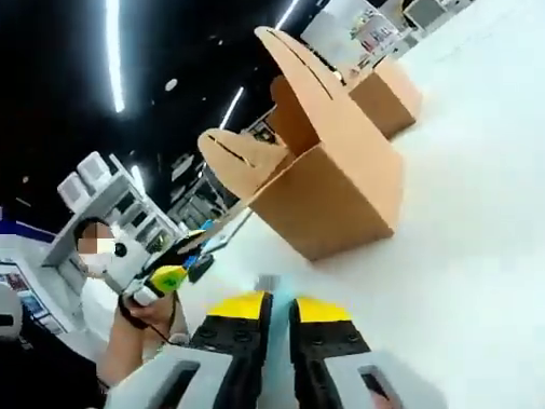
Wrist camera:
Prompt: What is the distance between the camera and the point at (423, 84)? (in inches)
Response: 11.6 in

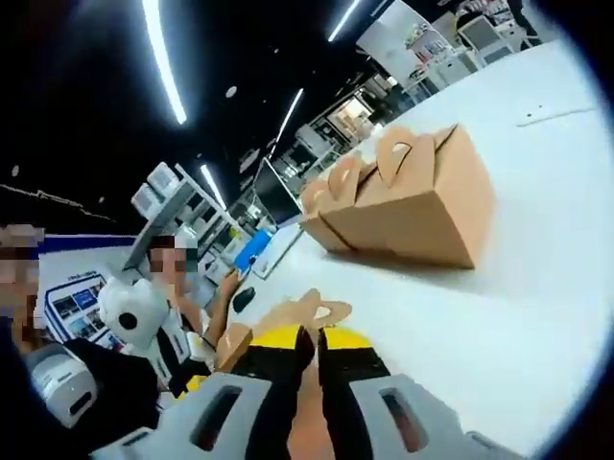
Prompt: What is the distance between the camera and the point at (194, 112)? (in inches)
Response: 88.2 in

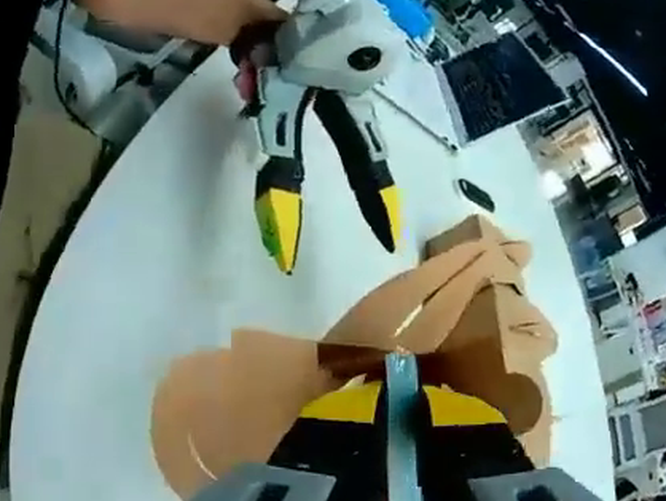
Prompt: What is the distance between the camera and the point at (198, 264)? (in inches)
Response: 9.2 in

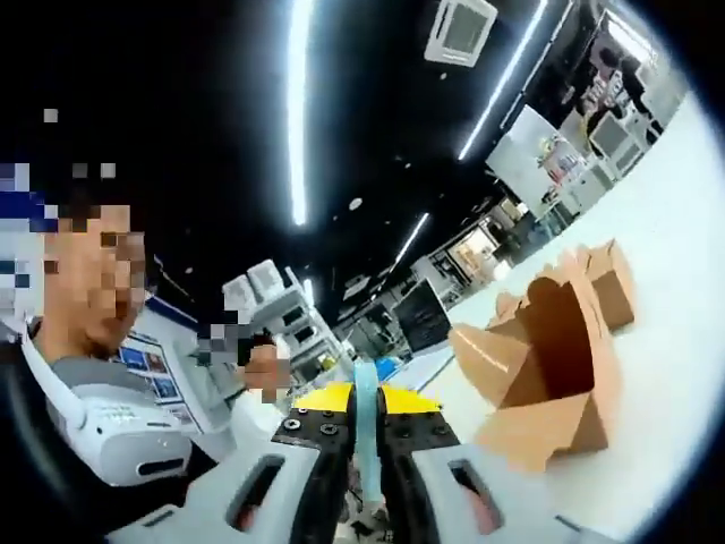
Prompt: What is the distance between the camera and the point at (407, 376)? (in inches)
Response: 31.7 in

